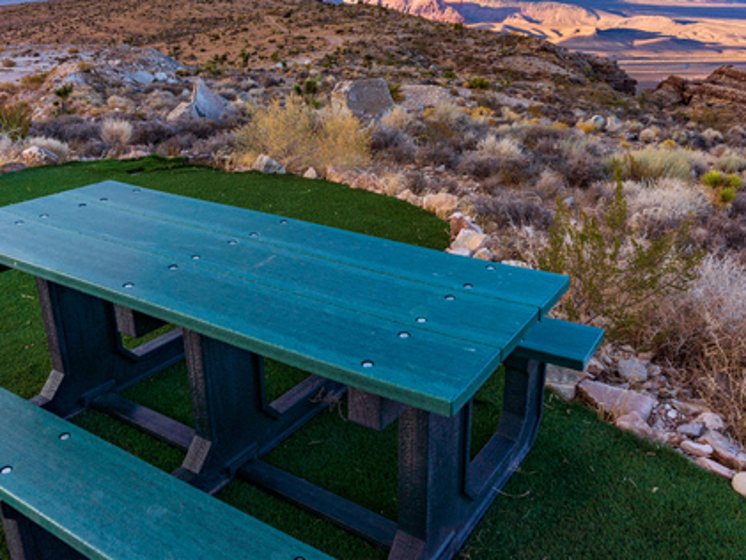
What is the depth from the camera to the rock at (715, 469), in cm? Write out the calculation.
Edges: (693, 458), (733, 475)
True span across the view ≈ 20.1 cm
Apparent span = √((733 - 693)² + (475 - 458)²) = 43 px
Focal length ≈ 620 px
Distance = focal length × true span / apparent span = 620 × 20.1 / 43 = 289.8 cm
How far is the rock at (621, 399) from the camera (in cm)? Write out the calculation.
Edges: (577, 390), (654, 409)
True span across the view ≈ 40.9 cm
Apparent span = √((654 - 577)² + (409 - 390)²) = 79 px
Distance = focal length × true span / apparent span = 620 × 40.9 / 79 = 321.0 cm
